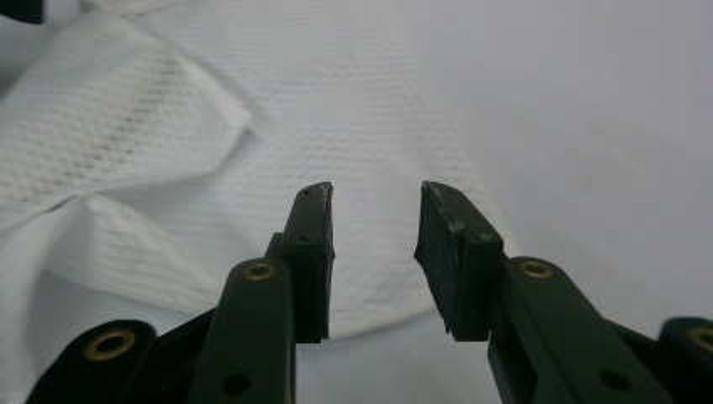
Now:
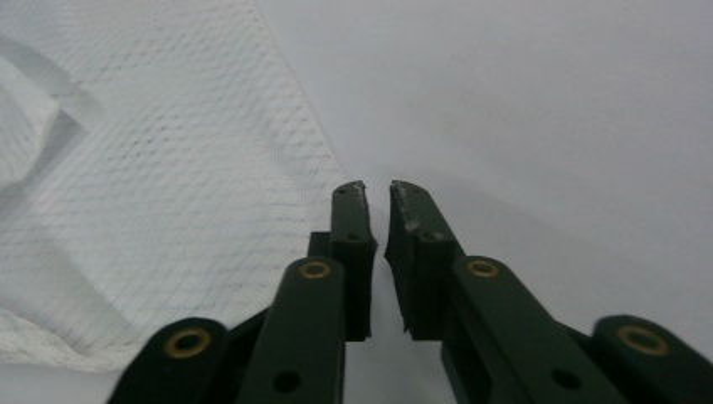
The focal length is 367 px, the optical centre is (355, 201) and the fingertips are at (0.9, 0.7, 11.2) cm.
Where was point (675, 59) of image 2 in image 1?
out of view
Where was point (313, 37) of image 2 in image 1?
[465, 92]
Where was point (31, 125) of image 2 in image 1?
[228, 129]
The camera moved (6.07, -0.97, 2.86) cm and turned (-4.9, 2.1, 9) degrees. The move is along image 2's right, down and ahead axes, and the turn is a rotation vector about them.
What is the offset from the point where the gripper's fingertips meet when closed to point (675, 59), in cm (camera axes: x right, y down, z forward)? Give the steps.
Match in image 1: out of view, so can't triangulate
Depth by eye ≈ 12.5 cm
Right of the camera = (x − centre x) × depth / focal length = (675 − 355) × 12.5 / 367 = 10.9 cm
Down from the camera = (y − centre y) × depth / focal length = (59 − 201) × 12.5 / 367 = -4.8 cm
From the fingertips = (right, down, depth) − fingertips = (10.9, -4.8, 12.5) − (0.9, 0.7, 11.2) = (10.0, -5.5, 1.3) cm
Between the fingers? no
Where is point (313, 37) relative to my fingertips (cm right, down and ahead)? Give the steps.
Match in image 1: (465, 92)
Lens distortion: small
Corrected for the turn = (465, 92) rotated by (4.9, -2.1, -9) degrees = (433, 43)
Shift in x = 433 − 313 = 120 px
Pixels from centre = 433 − 355 = 78 px
Depth = (focal length × move right − pixels from centre × move ahead) / shift = (367 × 6.07 − 78 × 2.86) / 120 = (2227.69 − 223.08) / 120 = 2004.61 / 120 = 16.7 cm
Right of the camera = (x − centre x) × depth / focal length = (313 − 355) × 16.7 / 367 = -1.9 cm
Down from the camera = (y − centre y) × depth / focal length = (37 − 201) × 16.7 / 367 = -7.5 cm
From the fingertips = (right, down, depth) − fingertips = (-1.9, -7.5, 16.7) − (0.9, 0.7, 11.2) = (-2.8, -8.2, 5.5) cm
Between the fingers? no
